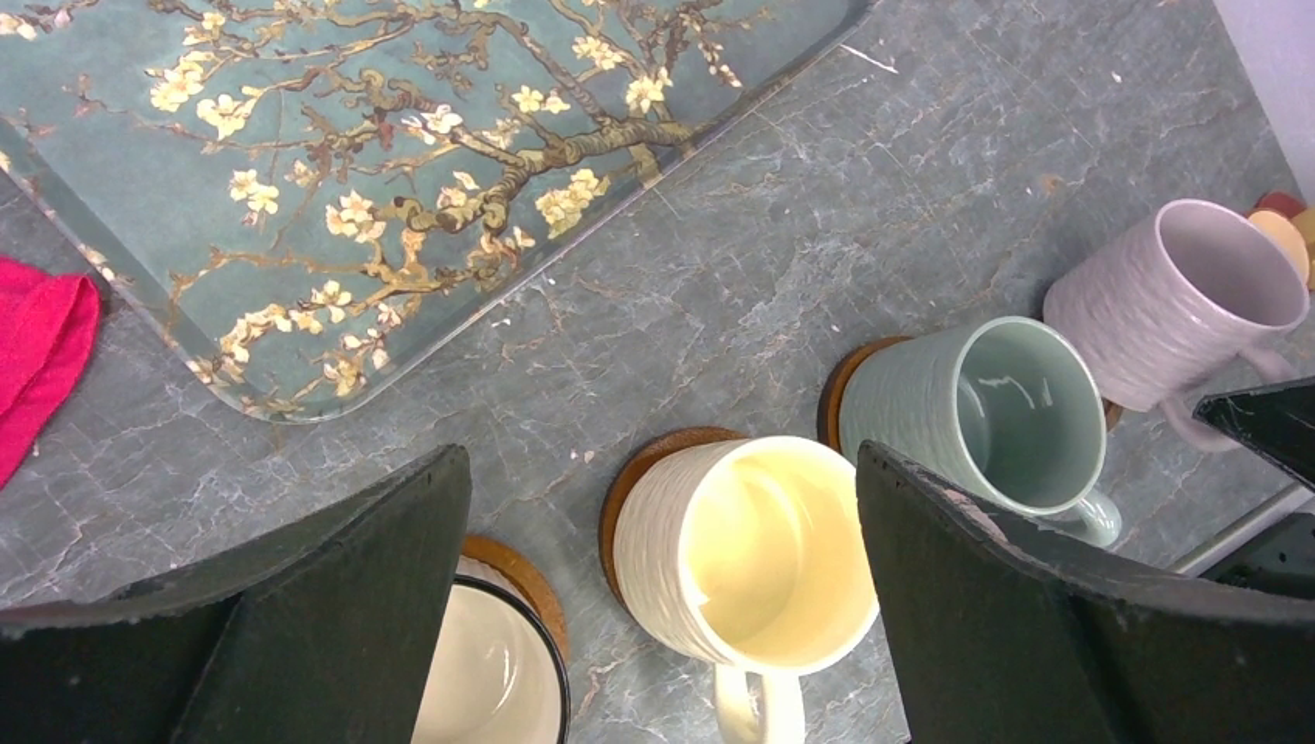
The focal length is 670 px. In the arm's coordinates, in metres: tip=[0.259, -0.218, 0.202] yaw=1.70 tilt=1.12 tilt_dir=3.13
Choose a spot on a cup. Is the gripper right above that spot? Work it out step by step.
Cup: at (974, 396)
Spot straight below the gripper: (554, 495)
Offset right in the picture ≈ 0.224 m
Offset up in the picture ≈ 0.054 m
Picture right, in the arm's axes = (cos(yaw), sin(yaw)) = (cos(1.70), sin(1.70)) = (-0.129, 0.992)
Picture up, in the arm's axes = (-sin(yaw), cos(yaw)) = (-0.992, -0.129)
Move = offset right × picture right + offset up × picture up = 0.224 × (-0.129, 0.992) + 0.054 × (-0.992, -0.129) = (-0.082, 0.215) m
New position = tip + move = (0.259, -0.218) + (-0.082, 0.215) = (0.177, -0.003) m
Distance to move = √((-0.082)² + 0.215²) = 0.230 m
Lined up (within 0.02 m)? 0.230 ≥ 0.02, so no
